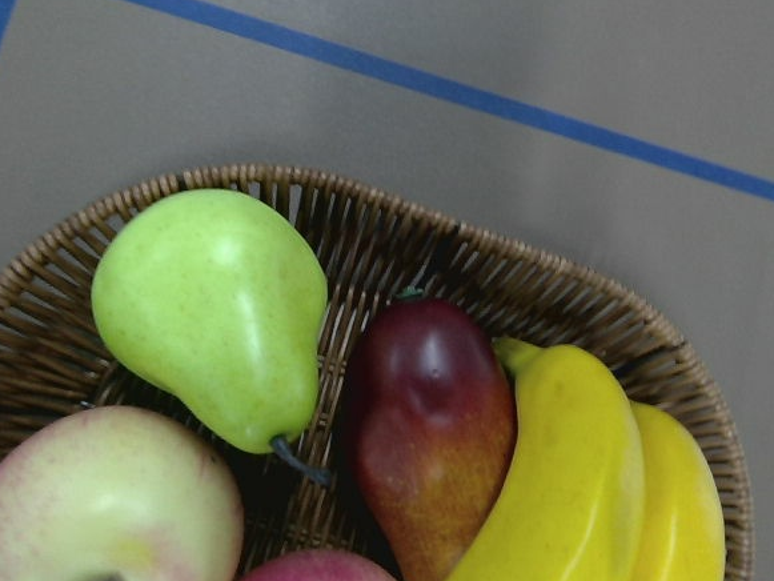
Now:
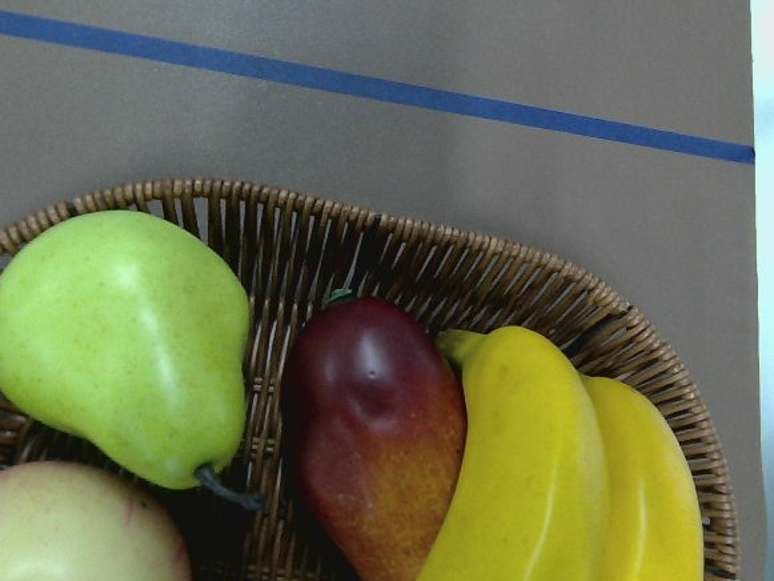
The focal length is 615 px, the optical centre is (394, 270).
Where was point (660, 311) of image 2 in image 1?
[708, 347]
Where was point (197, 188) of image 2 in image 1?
[296, 177]
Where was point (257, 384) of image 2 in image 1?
[320, 361]
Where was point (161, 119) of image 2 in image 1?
[263, 101]
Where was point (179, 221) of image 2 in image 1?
[272, 204]
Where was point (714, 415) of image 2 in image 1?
[748, 454]
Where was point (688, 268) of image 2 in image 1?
[742, 309]
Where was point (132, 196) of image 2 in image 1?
[236, 176]
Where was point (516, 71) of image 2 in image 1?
[603, 94]
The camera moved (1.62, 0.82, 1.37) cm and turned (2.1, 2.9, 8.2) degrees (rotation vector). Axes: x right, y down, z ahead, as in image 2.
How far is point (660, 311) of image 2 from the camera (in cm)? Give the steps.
Match in image 1: (708, 347)
Lens distortion: small
Corrected for the turn = (708, 347) rotated by (-2.1, -2.9, -8.2) degrees = (680, 325)
Parallax in x = 680 - 660 = 20 px
Pixels from centre = 680 - 394 = 286 px
Depth = (focal length * move right - pixels from centre * move ahead) / parallax = (615 * 1.62 - 286 * 1.37) / 20 = (996.3 - 391.82) / 20 = 604.48 / 20 = 30.2 cm
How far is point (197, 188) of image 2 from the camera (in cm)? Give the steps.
Match in image 1: (296, 177)
Lens distortion: small
Corrected for the turn = (296, 177) rotated by (-2.1, -2.9, -8.2) degrees = (254, 216)
Parallax in x = 254 - 197 = 57 px
Pixels from centre = 254 - 394 = -140 px
Depth = (focal length * move right - pixels from centre * move ahead) / parallax = (615 * 1.62 - (-140) * 1.37) / 57 = (996.3 - (-191.8)) / 57 = 1188.1 / 57 = 20.8 cm
